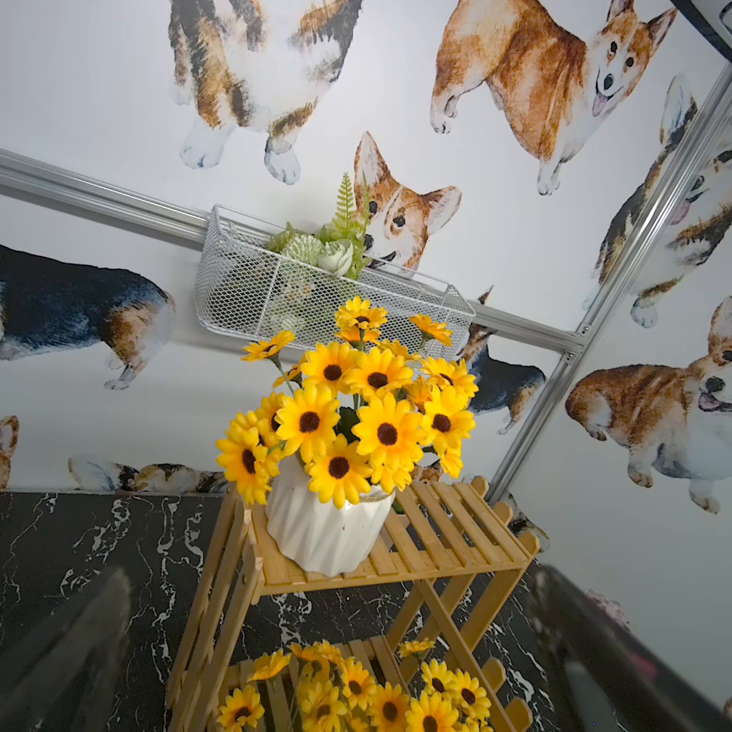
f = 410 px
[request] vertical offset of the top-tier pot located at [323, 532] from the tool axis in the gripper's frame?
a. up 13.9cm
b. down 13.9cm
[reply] b
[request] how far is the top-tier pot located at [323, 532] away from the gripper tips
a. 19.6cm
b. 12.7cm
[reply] a
